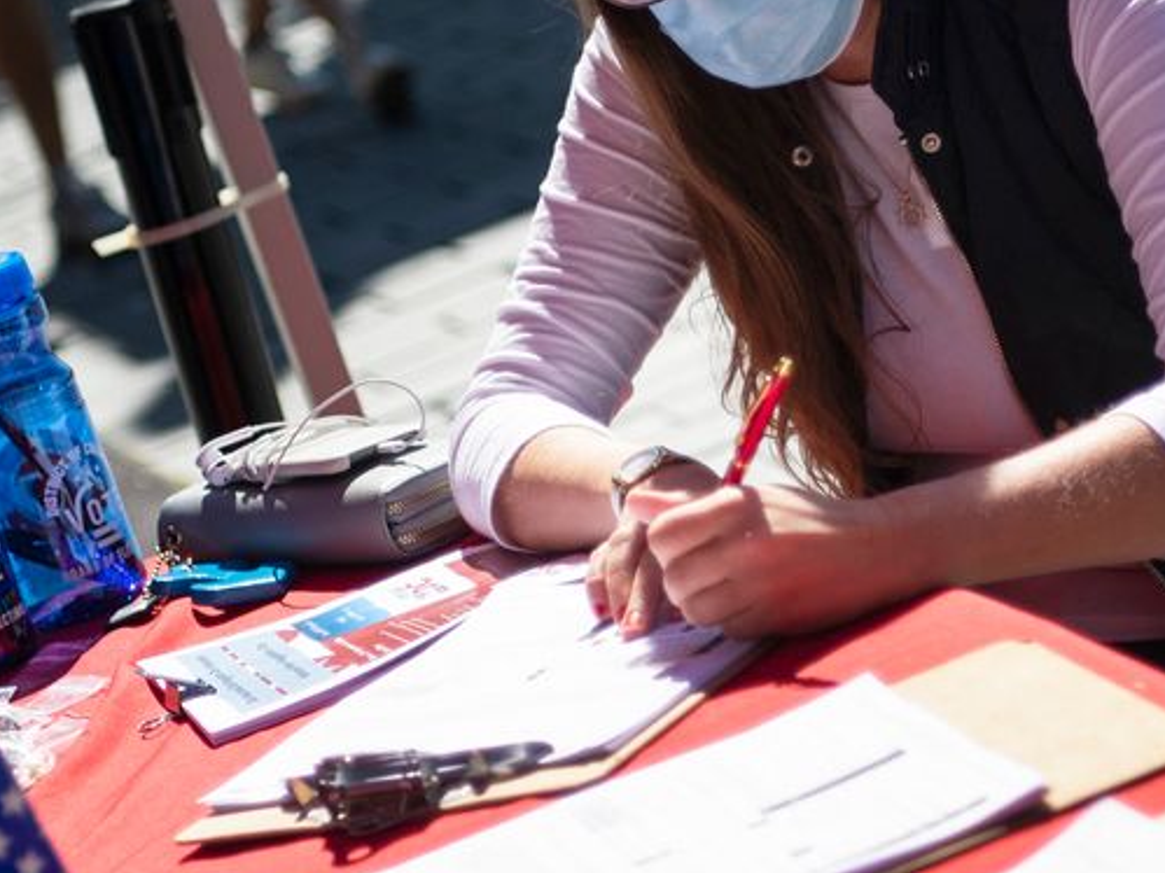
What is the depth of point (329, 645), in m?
2.098
